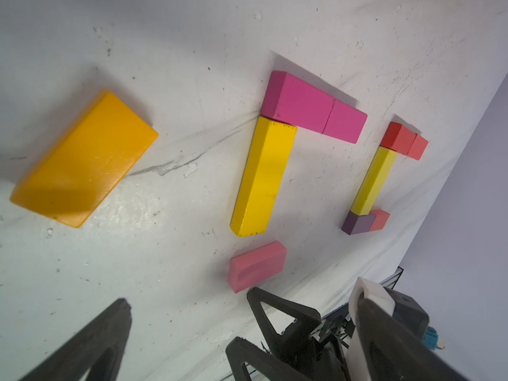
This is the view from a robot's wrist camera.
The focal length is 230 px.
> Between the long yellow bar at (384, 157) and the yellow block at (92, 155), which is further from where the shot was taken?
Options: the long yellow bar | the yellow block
the long yellow bar
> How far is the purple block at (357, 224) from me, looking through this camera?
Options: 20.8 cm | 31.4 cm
31.4 cm
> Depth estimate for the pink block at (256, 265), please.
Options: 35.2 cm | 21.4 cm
21.4 cm
